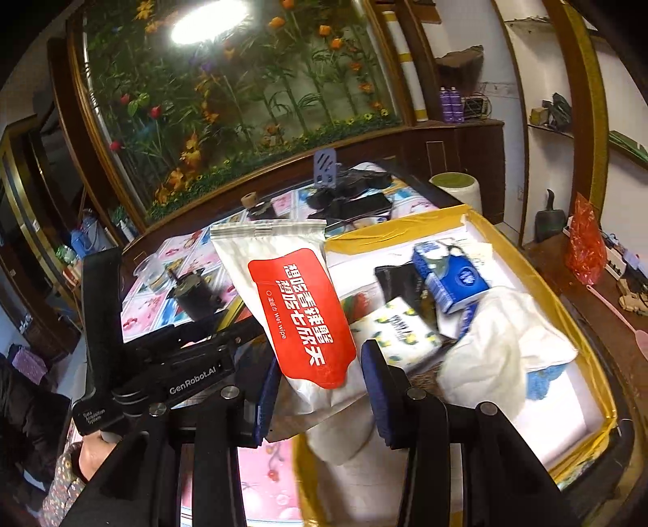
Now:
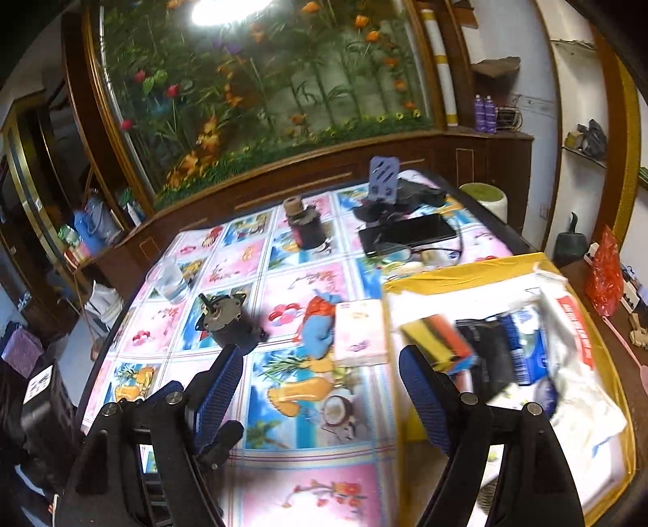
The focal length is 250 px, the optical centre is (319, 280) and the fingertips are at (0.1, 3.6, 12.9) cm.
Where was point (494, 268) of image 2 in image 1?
[417, 224]
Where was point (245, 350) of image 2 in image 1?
[205, 313]
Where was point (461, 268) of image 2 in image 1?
[382, 226]
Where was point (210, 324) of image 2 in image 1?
[177, 293]
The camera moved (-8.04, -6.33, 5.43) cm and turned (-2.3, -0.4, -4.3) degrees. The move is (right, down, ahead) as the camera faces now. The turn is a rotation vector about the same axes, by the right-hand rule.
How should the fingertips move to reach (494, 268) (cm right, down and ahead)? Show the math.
Match in image 1: (417, 224)
Lens distortion: too large to triangulate
Estimated depth: about 25.4 cm
Right of the camera: about 21.7 cm
Down from the camera: about -1.4 cm
From the fingertips = (right, down, depth) - fingertips = (21.7, -1.4, 25.4) - (0.1, 3.6, 12.9) = (21.6, -5.0, 12.5) cm
Would the fingertips close on that exact spot? no
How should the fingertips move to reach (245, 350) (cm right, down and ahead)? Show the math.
Match in image 1: (205, 313)
Lens distortion: small
Corrected for the turn = (205, 313) rotated by (2.3, 0.4, 4.3) degrees = (206, 294)
Disparity in y = 294 - 350 = -56 px
Pixels from centre = 294 - 280 = 14 px
Depth = (focal length * move down - pixels from centre * move ahead) / disparity = (250 * (-6.33) - 14 * 5.43) / (-56) = (-1582.5 - 76.02) / (-56) = -1658.52 / (-56) = 29.6 cm
Right of the camera: about -9.4 cm
Down from the camera: about 8.8 cm
From the fingertips = (right, down, depth) - fingertips = (-9.4, 8.8, 29.6) - (0.1, 3.6, 12.9) = (-9.5, 5.2, 16.7) cm
Would the fingertips close on that exact spot? no
